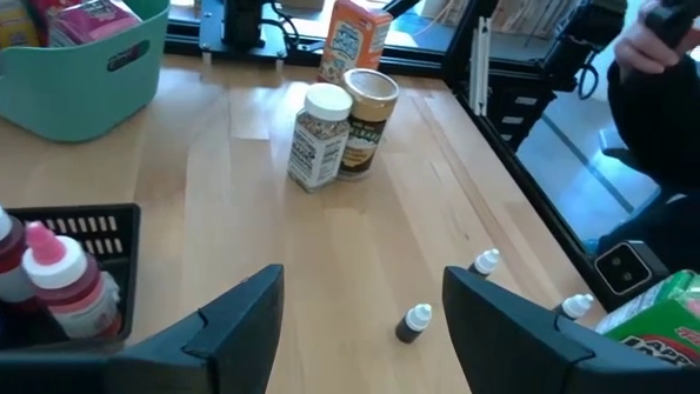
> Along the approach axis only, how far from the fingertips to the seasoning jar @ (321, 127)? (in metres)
0.272 m
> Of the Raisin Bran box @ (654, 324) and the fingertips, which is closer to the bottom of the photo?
the Raisin Bran box @ (654, 324)
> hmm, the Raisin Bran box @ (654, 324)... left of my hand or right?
right
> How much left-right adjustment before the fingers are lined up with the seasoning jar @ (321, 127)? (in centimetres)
left: 1.6 cm
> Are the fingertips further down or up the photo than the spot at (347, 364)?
up
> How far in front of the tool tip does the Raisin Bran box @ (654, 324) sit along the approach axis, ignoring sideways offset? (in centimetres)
13.2 cm
